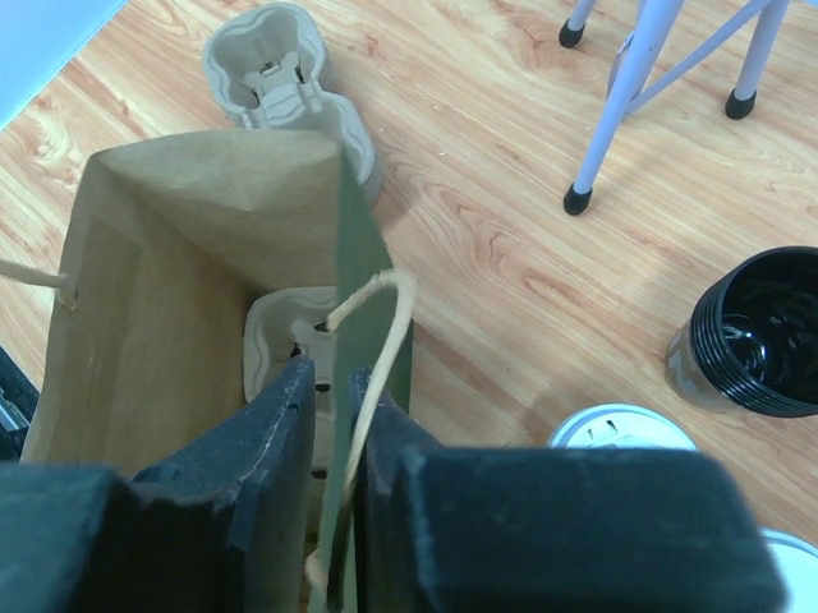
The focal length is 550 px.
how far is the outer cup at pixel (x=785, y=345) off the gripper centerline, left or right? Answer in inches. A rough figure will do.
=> That's 11in right.
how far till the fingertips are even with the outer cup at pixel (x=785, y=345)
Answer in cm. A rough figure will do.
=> I'd say 12cm.
